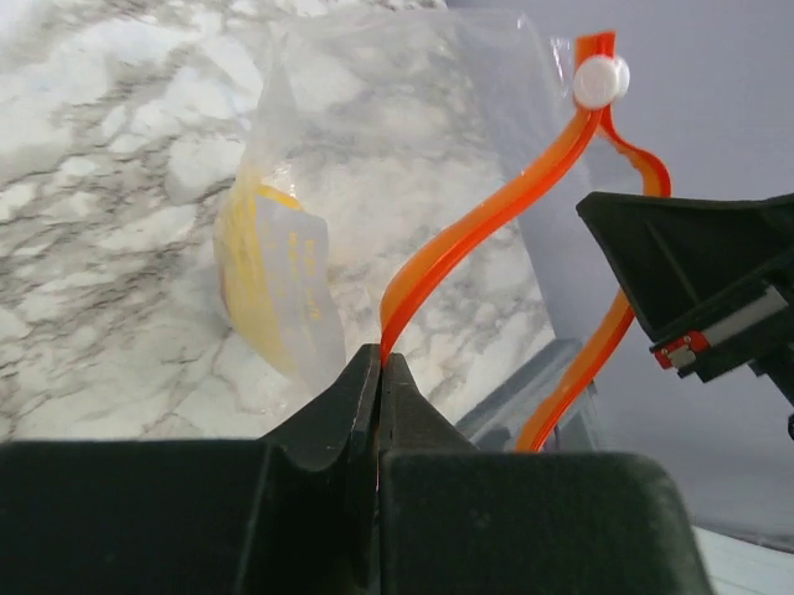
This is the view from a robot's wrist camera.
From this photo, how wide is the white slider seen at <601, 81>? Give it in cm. about 1.6 centimetres
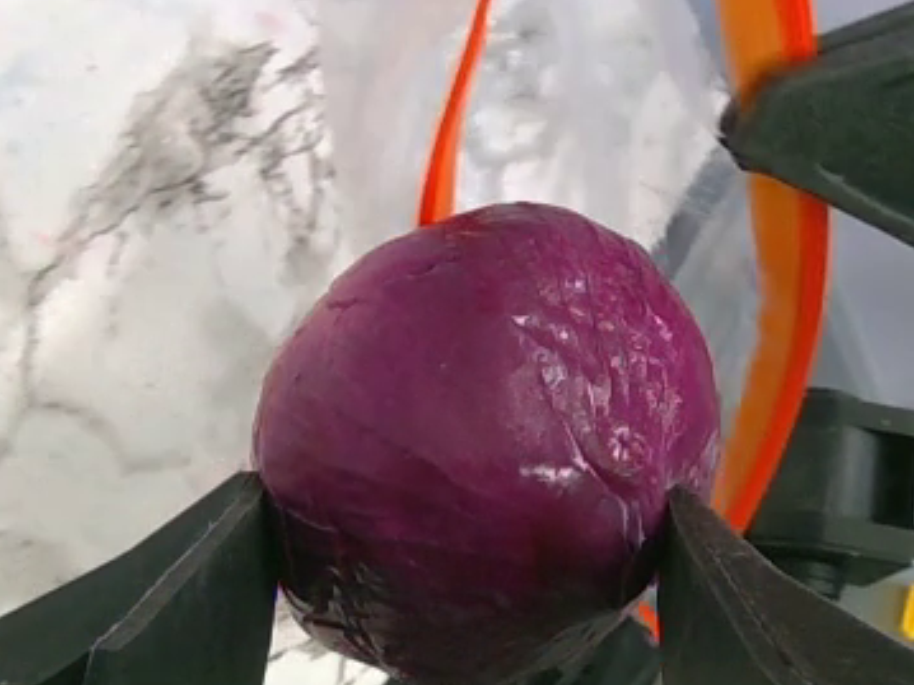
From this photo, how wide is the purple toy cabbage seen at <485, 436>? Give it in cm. about 6.5 centimetres
